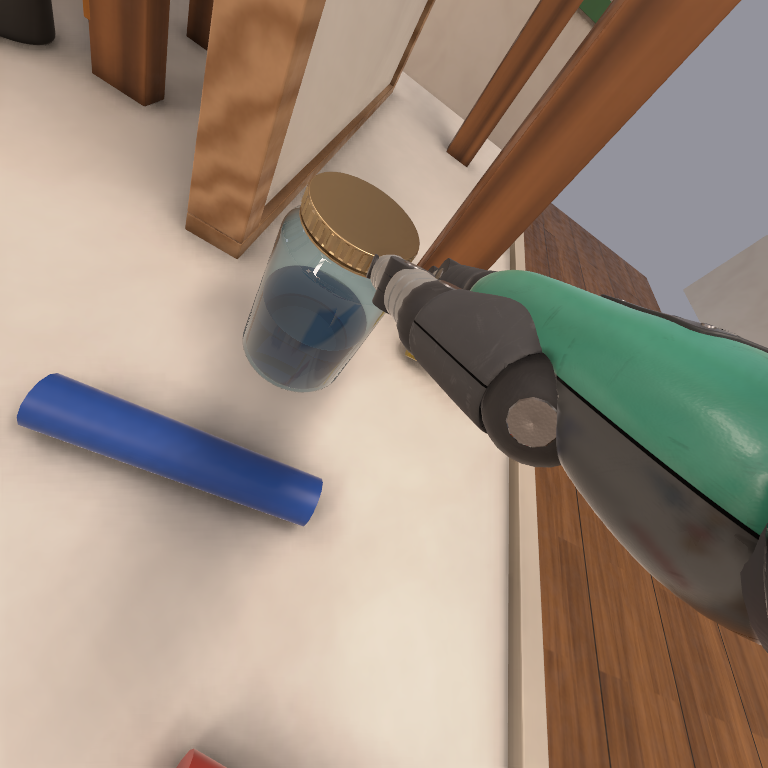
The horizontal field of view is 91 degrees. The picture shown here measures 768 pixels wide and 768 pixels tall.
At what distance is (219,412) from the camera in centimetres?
29.8

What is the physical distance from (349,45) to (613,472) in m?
0.511

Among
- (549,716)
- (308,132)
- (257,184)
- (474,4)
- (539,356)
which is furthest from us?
(474,4)

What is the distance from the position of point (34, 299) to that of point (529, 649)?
1.522ft

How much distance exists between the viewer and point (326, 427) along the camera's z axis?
33.8 centimetres

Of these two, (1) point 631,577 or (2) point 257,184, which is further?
(1) point 631,577

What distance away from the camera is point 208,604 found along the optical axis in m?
0.233

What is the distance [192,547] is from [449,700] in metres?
0.211

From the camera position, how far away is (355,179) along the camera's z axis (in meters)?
0.264

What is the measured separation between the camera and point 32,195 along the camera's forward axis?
31.4 cm

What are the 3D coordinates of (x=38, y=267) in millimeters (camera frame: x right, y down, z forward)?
(-262, -88, 287)

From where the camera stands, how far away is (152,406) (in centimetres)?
27.6

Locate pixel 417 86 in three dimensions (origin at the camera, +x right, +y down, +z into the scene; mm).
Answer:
(91, -806, 1024)

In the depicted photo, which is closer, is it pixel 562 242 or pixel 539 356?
pixel 539 356

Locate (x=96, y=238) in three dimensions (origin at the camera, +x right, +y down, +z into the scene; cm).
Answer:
(-24.6, -12.4, 32.3)

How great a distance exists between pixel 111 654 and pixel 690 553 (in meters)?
0.267

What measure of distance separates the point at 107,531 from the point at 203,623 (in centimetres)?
8.0

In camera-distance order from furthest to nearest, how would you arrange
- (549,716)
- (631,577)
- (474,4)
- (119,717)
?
(474,4) > (631,577) > (549,716) > (119,717)

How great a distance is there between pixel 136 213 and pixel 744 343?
0.442m

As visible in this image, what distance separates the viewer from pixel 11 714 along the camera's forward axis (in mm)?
176

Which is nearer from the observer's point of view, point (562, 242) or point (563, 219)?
point (562, 242)

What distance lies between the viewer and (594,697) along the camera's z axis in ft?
4.026

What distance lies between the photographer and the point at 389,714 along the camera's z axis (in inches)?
9.82
